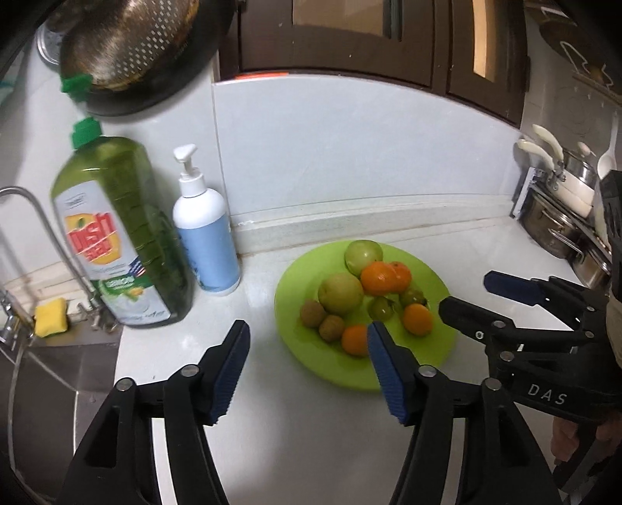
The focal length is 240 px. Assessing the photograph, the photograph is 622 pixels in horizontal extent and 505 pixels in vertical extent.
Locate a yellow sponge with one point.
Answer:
(51,315)

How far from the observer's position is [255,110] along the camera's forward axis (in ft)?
0.780

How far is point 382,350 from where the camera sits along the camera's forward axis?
94mm

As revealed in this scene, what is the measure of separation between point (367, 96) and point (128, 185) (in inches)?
11.77

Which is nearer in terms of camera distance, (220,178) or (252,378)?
(252,378)

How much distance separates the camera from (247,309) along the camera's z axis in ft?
0.924

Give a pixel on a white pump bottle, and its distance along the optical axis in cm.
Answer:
(204, 233), 22.5 cm

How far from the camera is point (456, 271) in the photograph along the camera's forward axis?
333 millimetres

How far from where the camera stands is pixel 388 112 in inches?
10.87

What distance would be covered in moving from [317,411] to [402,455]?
0.309 feet

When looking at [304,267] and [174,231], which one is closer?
[174,231]

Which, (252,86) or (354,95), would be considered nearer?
(252,86)

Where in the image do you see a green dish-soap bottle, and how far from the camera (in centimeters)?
[124,233], 16.4 centimeters

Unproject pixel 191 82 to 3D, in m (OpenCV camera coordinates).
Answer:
(-0.132, -0.206, 0.189)

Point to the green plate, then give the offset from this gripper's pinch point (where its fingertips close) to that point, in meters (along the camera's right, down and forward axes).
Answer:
(296, 288), offset (-0.014, -0.006, 0.155)

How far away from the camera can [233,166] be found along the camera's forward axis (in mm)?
278

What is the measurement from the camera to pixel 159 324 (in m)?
0.248

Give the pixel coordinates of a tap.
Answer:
(50,227)

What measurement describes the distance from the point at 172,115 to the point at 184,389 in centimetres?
28.5

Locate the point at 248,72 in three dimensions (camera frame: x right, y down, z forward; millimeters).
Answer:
(-84, -268, 248)

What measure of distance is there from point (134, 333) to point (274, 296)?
198 millimetres

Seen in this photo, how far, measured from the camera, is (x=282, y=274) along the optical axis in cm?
32.8
